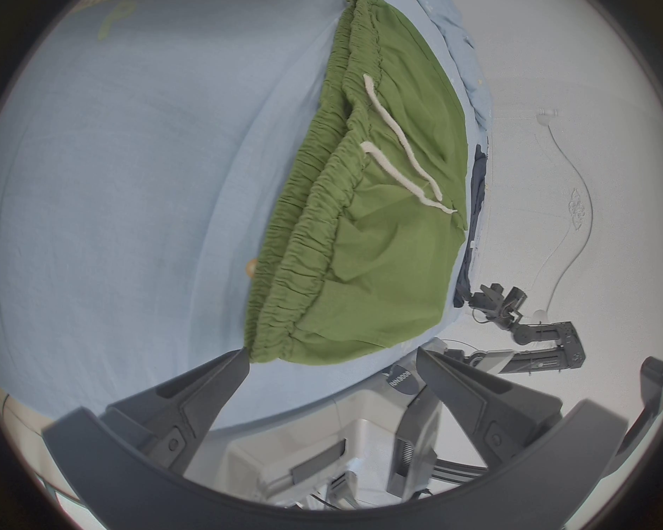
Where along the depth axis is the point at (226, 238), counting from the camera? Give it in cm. ~9.0 cm.
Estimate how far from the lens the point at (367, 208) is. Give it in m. ~0.131 m.
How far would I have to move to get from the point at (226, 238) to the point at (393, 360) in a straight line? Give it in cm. ~32.5 cm.
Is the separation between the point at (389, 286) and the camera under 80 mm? No.
